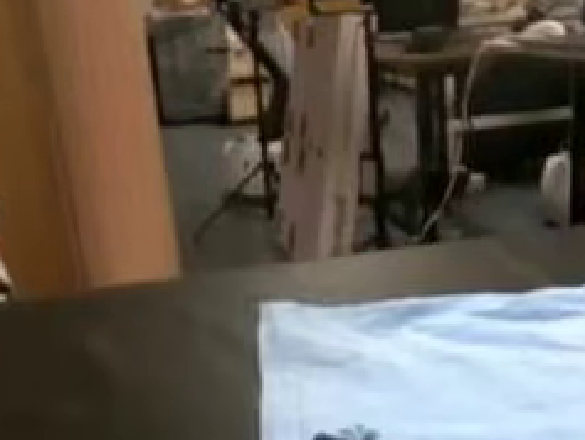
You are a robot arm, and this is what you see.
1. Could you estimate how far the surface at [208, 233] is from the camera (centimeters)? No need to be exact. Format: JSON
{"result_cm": 345}
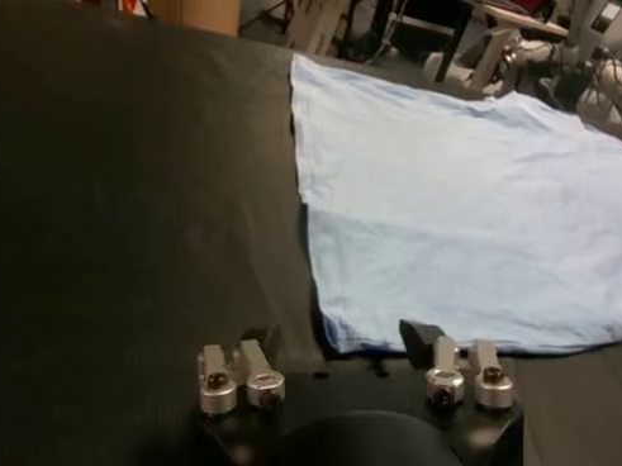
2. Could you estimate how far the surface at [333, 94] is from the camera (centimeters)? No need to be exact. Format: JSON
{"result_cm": 50}
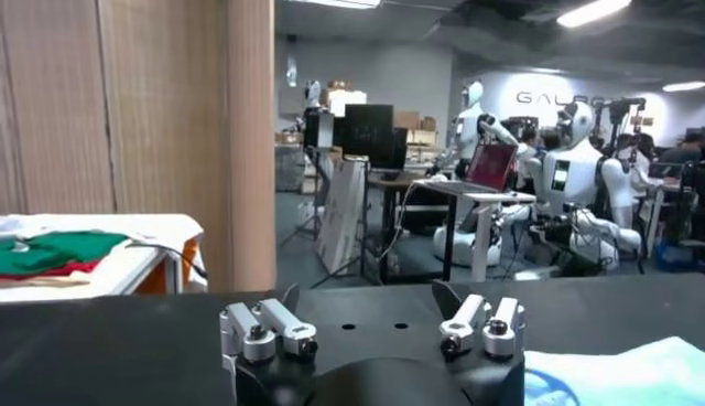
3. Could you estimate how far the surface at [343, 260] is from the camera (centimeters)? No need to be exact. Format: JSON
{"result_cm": 264}
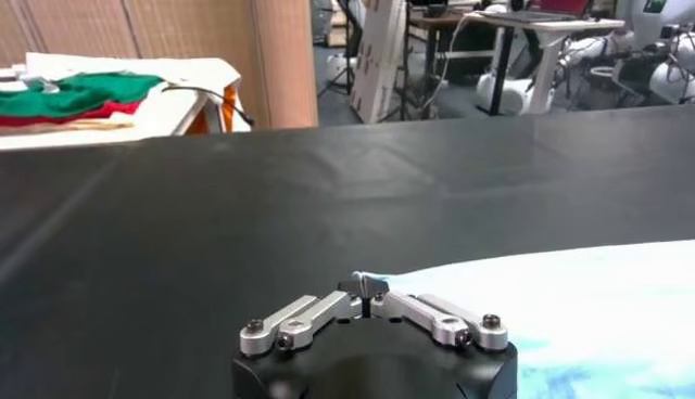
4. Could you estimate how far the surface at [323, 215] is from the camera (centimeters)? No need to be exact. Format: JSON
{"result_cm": 32}
